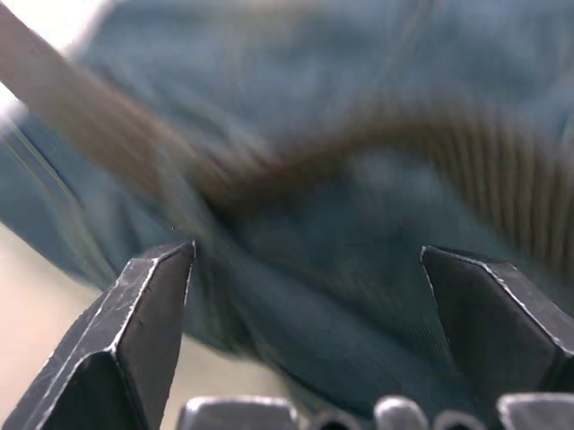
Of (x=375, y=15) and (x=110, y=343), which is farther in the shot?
(x=375, y=15)

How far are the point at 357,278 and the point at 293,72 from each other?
101 millimetres

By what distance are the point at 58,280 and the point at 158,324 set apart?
0.094 metres

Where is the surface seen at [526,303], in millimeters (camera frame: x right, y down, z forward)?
(45, 18, 66)

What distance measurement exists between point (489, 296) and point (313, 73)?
122 millimetres

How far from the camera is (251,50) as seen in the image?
173mm

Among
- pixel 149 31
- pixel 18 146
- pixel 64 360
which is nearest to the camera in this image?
pixel 64 360

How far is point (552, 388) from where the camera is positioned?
0.059 metres

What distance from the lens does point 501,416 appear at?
0.053m

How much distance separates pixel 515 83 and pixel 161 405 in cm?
17.4

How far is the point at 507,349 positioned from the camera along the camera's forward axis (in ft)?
0.226

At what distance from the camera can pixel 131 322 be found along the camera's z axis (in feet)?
0.208

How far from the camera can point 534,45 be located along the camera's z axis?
0.153 m

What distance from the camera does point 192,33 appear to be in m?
0.183

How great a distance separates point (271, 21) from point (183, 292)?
0.146 m

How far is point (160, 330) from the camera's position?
7.5 cm

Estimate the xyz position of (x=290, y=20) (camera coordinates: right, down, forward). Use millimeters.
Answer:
(1, -96, 176)

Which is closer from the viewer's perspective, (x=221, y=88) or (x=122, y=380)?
(x=122, y=380)

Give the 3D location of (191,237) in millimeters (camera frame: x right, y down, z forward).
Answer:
(-31, 9, 114)

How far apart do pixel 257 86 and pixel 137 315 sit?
0.123 metres

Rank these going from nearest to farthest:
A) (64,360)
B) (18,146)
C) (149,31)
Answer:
(64,360)
(18,146)
(149,31)

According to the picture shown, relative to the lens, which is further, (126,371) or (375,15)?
(375,15)

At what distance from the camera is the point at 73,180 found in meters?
0.142
